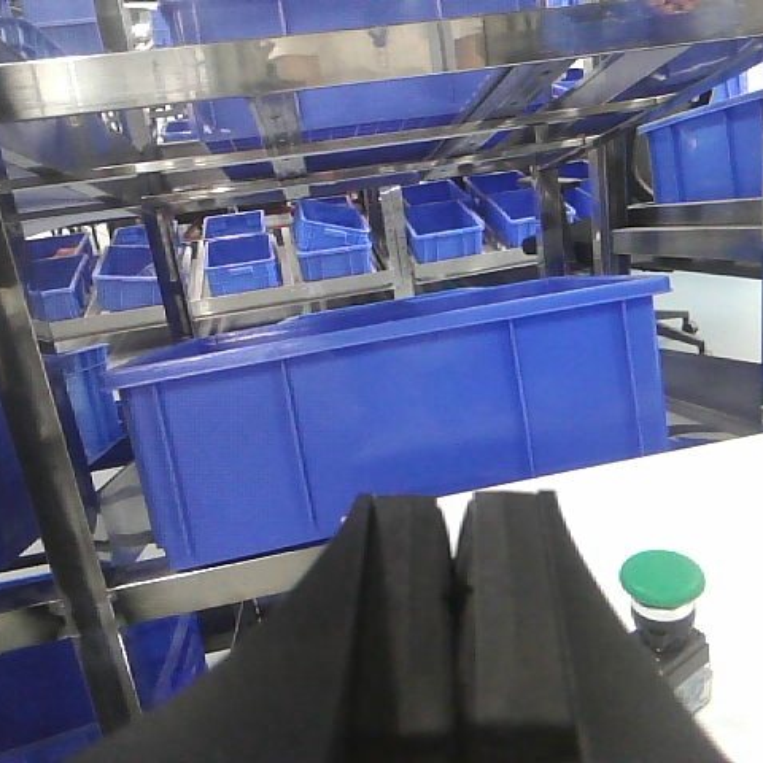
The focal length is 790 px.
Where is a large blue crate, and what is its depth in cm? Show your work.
Location: (395, 406)
Edge pixels: (138, 468), (659, 351)
Size in pixels = √((659 − 138)² + (468 − 351)²) = 534 px
Actual size ≈ 44.2 cm
Distance = focal length × actual size / size in pixels = 790 × 44.2 / 534 = 65.4 cm
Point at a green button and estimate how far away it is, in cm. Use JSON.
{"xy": [663, 611], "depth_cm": 33.4}
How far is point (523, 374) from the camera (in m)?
0.67
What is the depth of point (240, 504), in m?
0.64
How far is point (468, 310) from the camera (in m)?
0.64
